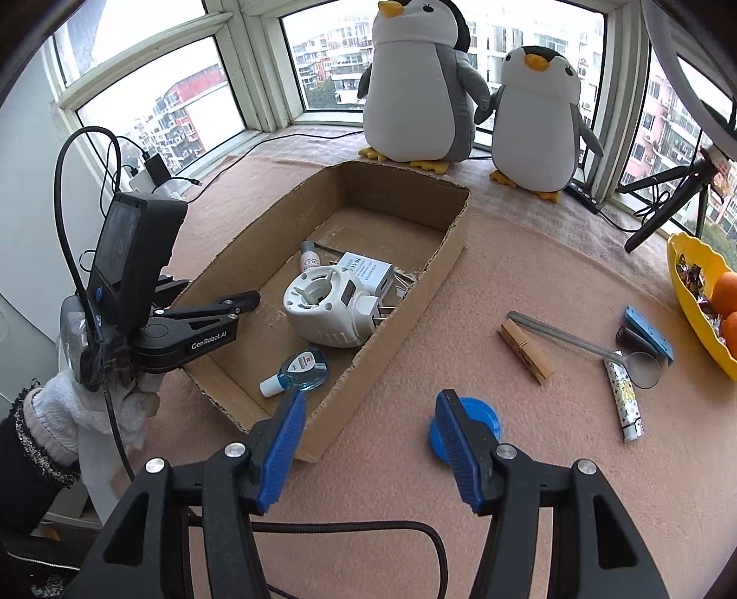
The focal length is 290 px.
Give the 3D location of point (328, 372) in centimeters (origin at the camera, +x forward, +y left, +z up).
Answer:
(20.3, 2.9, -5.3)

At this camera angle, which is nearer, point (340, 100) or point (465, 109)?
point (465, 109)

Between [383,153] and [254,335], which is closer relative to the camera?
[254,335]

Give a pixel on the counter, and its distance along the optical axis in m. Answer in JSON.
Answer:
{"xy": [570, 416], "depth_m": 0.169}

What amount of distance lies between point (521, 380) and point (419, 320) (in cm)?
9.9

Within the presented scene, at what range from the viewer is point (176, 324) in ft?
0.52

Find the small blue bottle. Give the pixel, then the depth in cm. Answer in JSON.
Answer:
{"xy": [299, 370], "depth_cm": 19.9}

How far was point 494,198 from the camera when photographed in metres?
0.33

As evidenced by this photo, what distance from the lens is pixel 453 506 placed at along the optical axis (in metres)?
0.15

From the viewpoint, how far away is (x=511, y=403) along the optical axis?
186mm

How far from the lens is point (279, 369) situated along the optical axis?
0.737ft

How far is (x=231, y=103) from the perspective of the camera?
0.54 meters

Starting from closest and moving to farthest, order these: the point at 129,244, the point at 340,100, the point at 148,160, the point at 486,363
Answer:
the point at 129,244
the point at 486,363
the point at 148,160
the point at 340,100

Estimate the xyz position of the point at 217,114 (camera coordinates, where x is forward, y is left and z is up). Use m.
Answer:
(0.526, 0.366, 0.463)

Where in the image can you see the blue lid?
(480,416)

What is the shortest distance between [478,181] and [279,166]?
1.111 ft

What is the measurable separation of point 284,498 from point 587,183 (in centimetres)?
54.5

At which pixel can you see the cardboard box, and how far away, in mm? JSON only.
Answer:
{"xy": [415, 296], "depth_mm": 190}

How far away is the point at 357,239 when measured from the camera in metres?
0.30

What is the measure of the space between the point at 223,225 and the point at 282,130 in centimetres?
39.1

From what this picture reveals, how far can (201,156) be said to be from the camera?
549mm
